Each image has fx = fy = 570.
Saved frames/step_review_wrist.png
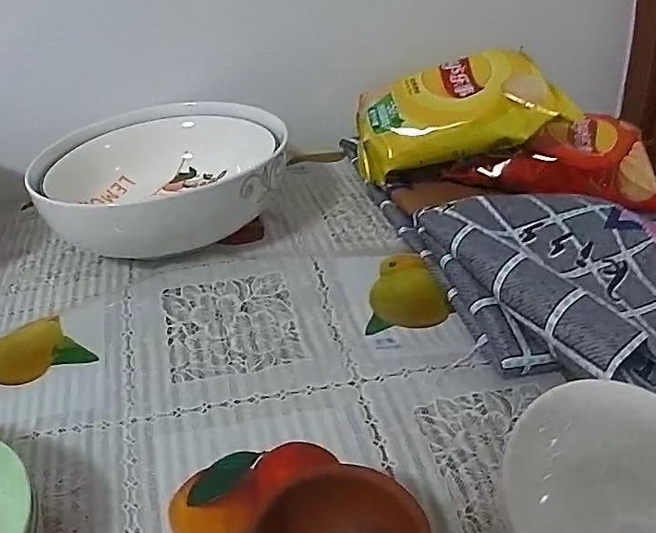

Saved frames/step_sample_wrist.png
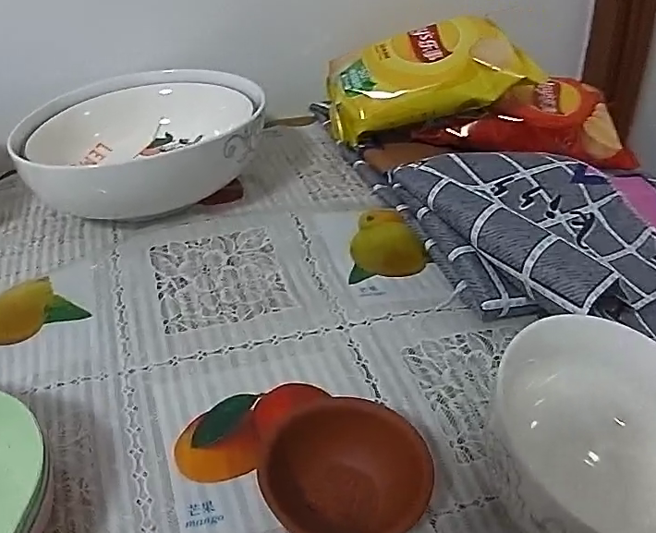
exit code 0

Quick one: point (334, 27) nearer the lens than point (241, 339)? No
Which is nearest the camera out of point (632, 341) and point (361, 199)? Point (632, 341)
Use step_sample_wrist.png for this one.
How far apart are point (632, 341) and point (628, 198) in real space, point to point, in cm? 19.5 cm
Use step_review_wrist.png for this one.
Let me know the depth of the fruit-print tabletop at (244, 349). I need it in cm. 32.0 cm
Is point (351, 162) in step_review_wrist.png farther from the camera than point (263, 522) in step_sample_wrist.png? Yes
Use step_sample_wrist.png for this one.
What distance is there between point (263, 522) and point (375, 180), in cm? 29.5 cm
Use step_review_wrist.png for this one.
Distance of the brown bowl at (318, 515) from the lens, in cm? 21.6 cm
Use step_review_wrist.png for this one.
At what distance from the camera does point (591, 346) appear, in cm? 24.8 cm
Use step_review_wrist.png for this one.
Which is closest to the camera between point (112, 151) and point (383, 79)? Point (112, 151)
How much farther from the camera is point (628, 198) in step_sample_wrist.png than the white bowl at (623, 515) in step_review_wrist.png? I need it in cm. 17.8 cm
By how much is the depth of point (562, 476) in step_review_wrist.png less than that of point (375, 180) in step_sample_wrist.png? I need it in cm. 22.6 cm
